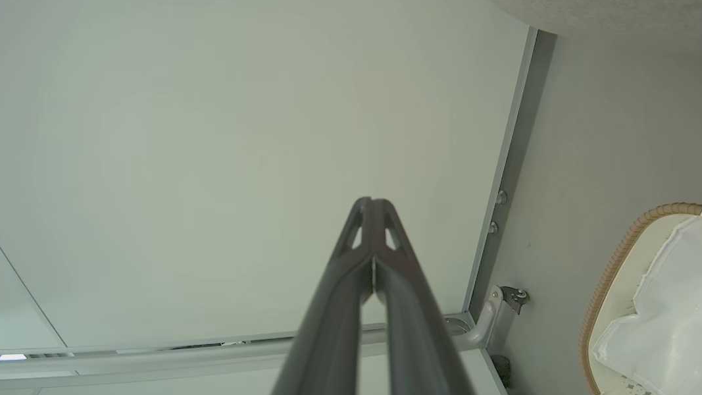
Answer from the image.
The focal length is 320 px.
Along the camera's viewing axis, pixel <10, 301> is seventy-nine centimetres out.
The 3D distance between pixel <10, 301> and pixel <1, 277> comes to eight centimetres.
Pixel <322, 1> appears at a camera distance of fifty-five centimetres.
